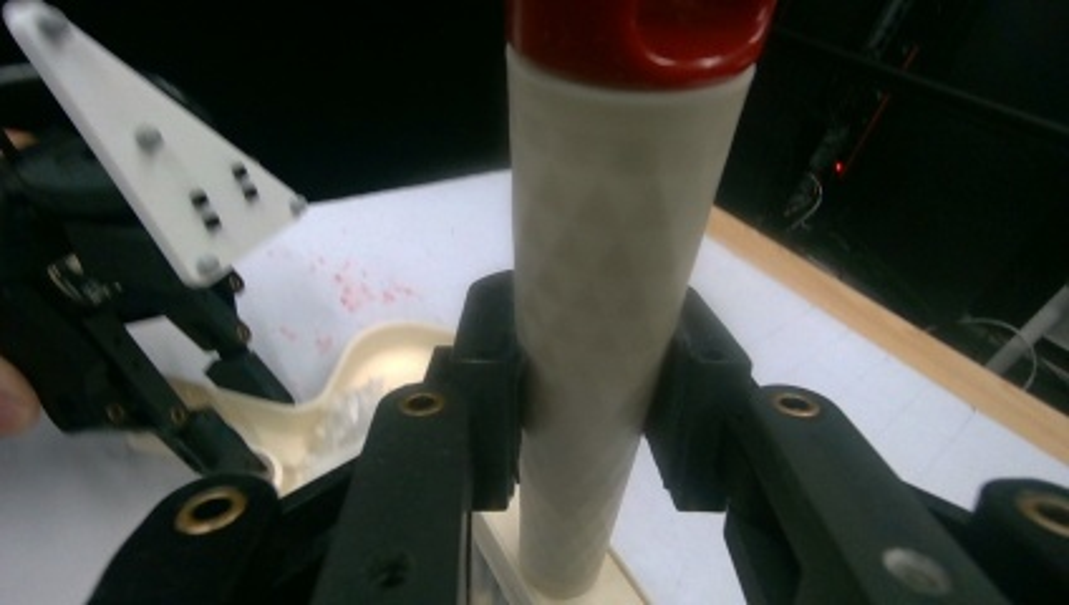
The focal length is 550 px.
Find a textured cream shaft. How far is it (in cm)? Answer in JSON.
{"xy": [618, 152], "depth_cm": 5.7}
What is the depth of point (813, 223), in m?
1.876
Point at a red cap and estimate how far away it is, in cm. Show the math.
Pixel: (611, 44)
Edge pixels: (510, 44), (762, 44)
Size in the image = 762 - 510 = 252 px
True size ≈ 2.5 cm
Depth = focal length × true size / size in the image = 550 × 2.5 / 252 = 5.5 cm
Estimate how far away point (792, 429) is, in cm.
6.6
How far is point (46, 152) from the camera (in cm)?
14.5
